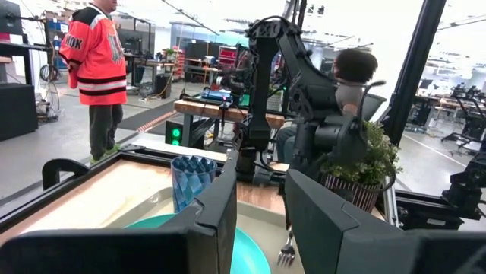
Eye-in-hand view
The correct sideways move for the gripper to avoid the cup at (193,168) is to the right.
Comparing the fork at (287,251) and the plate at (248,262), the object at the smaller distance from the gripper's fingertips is the plate.
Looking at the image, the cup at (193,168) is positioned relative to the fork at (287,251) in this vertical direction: up.
